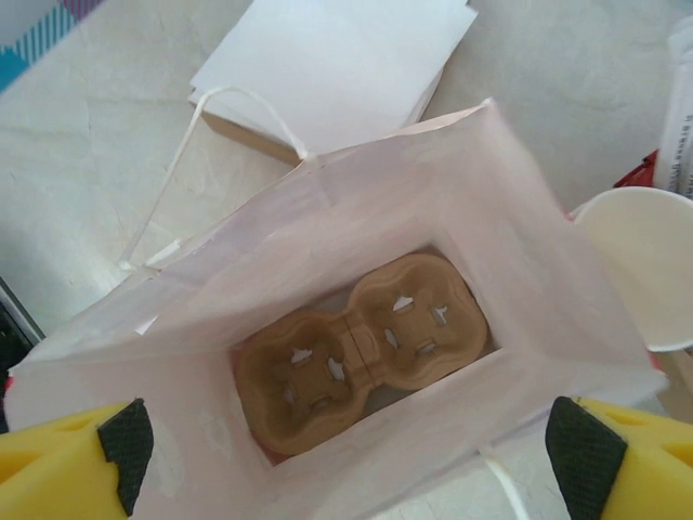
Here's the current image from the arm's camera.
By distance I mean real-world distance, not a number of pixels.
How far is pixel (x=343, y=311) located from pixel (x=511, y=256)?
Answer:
about 18.2 cm
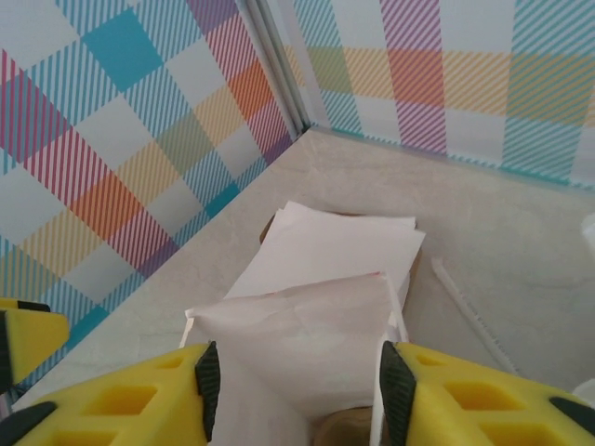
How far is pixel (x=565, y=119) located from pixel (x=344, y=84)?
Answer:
about 34.8 cm
